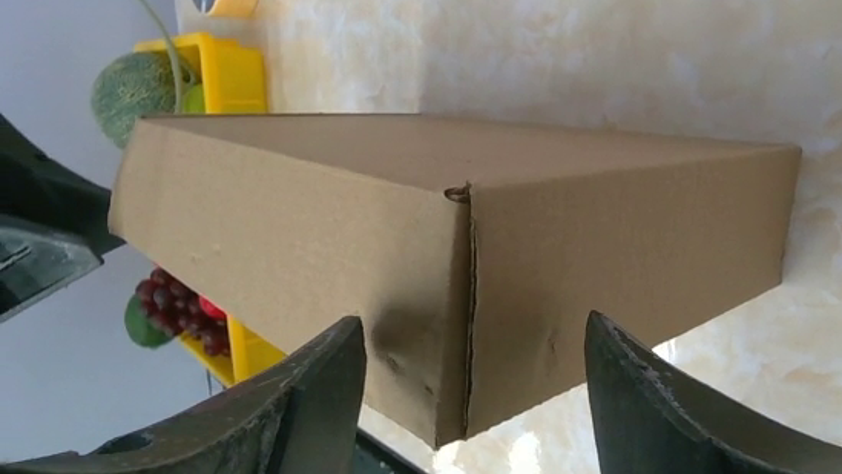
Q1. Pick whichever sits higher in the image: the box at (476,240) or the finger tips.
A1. the box at (476,240)

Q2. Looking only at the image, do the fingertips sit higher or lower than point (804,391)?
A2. higher

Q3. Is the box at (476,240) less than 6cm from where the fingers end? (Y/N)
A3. Y

